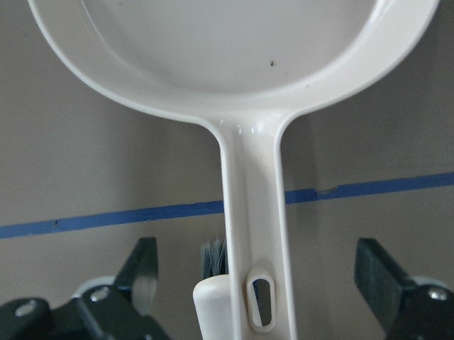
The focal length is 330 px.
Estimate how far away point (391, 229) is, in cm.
24.1
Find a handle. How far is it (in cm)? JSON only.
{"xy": [254, 200], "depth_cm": 16.5}
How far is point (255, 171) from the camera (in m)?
0.166
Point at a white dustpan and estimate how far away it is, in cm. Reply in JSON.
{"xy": [235, 67], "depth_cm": 21.7}
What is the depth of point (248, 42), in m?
0.215
